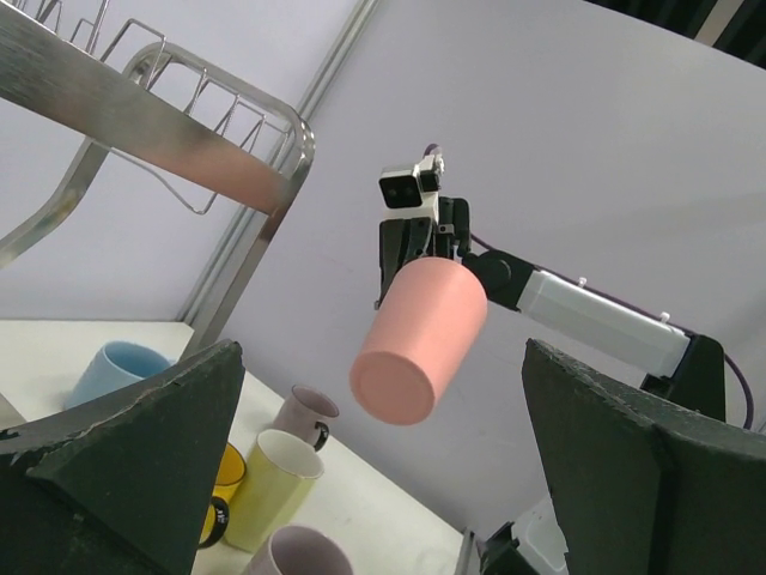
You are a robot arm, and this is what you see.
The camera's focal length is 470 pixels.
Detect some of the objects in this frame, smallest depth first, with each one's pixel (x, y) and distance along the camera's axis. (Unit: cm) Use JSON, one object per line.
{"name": "pale yellow cup", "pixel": [283, 468], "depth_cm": 47.9}
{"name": "light blue cup", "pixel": [117, 365], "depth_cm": 58.6}
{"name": "mauve mug", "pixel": [306, 412], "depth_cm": 72.0}
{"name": "metal dish rack", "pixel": [259, 153], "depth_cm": 96.3}

